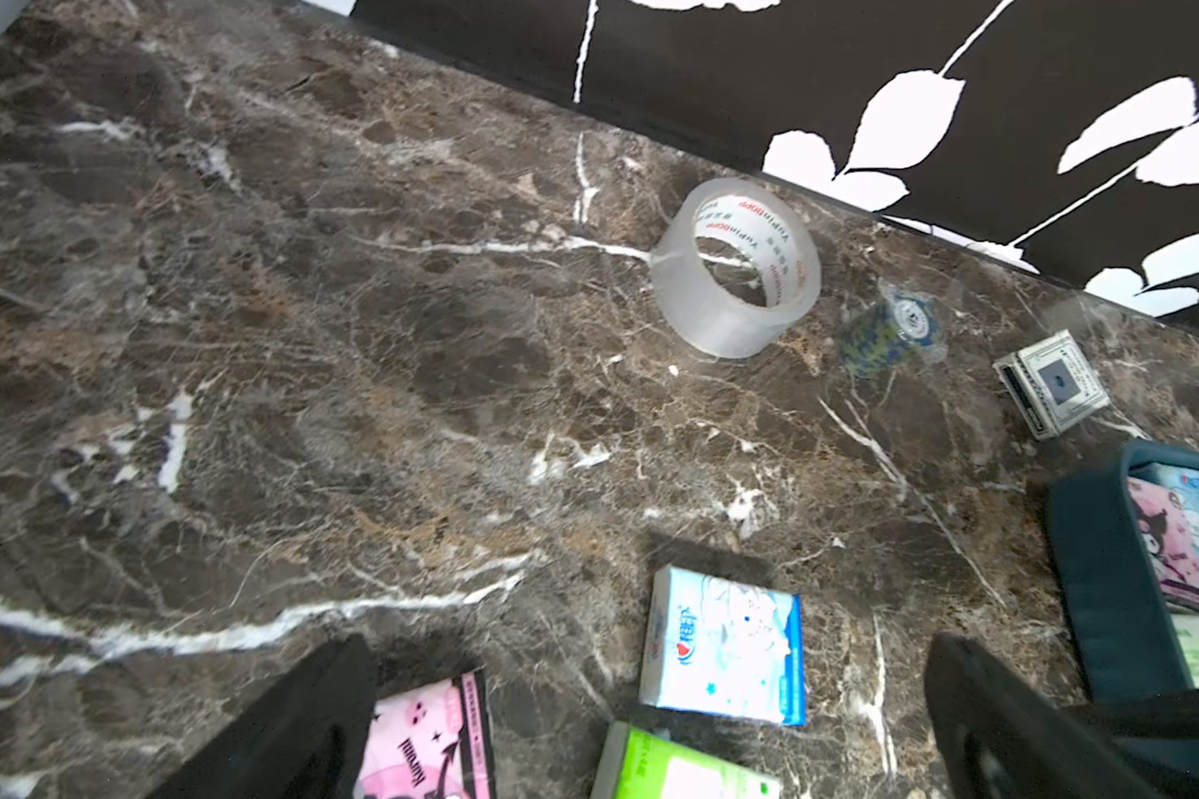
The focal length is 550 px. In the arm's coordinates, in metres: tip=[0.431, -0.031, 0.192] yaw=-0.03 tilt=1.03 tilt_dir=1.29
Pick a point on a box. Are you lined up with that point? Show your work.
Box: pixel (1099, 582)
Spot straight below the gripper: (504, 678)
Error right in the picture: about 0.361 m
Error up in the picture: about 0.048 m
Picture right, in the arm's axes = (cos(yaw), sin(yaw)) = (cos(-0.03), sin(-0.03)) = (1.000, -0.030)
Picture up, in the arm's axes = (-sin(yaw), cos(yaw)) = (0.030, 1.000)
Move = error right * picture right + error up * picture up = 0.361 * (1.000, -0.030) + 0.048 * (0.030, 1.000) = (0.362, 0.037) m
Goal = tip + move = (0.431, -0.031) + (0.362, 0.037) = (0.793, 0.006) m
Length of the move = sqrt(0.362^2 + 0.037^2) = 0.364 m
Lined up (within 0.02 m)? 0.364 >= 0.02, so no
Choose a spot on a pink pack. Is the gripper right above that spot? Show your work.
Pink pack: pixel (432, 771)
Spot straight below the gripper: (504, 678)
Error right in the picture: about -0.025 m
Error up in the picture: about -0.027 m
Picture right, in the arm's axes = (cos(yaw), sin(yaw)) = (cos(-0.03), sin(-0.03)) = (1.000, -0.030)
Picture up, in the arm's axes = (-sin(yaw), cos(yaw)) = (0.030, 1.000)
Move = error right * picture right + error up * picture up = -0.025 * (1.000, -0.030) + (-0.027) * (0.030, 1.000) = (-0.026, -0.026) m
Goal = tip + move = (0.431, -0.031) + (-0.026, -0.026) = (0.405, -0.057) m
Length of the move = sqrt((-0.026)^2 + (-0.026)^2) = 0.037 m
Lined up (within 0.02 m)? 0.037 >= 0.02, so no
